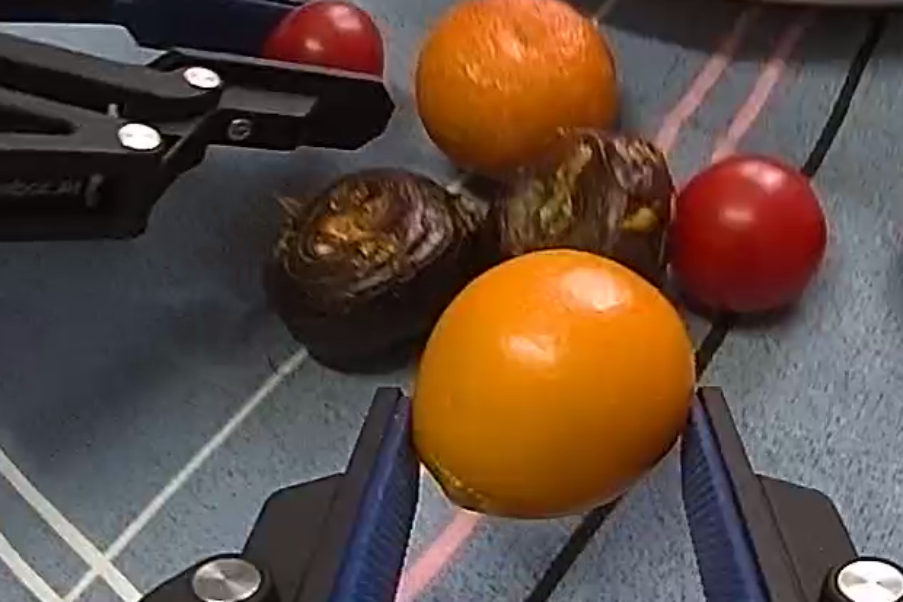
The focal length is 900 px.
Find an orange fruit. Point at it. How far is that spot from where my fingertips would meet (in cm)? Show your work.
Where the fingertips would meet: pixel (559, 434), depth ≈ 12.9 cm
Orange fruit: pixel (510, 72), depth ≈ 18.4 cm
Ahead = object depth - fingertip depth = 18.4 - 12.9 = 5.5 cm
Right of the fingertips ≈ -1.0 cm
Down from the fingertips ≈ -6.0 cm
Straight-line distance = √(ahead² + right² + down²) = √(5.5² + (-1.0)² + (-6.0)²) = 8.2 cm
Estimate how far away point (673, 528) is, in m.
0.147
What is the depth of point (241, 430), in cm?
17.0
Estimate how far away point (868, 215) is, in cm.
18.3
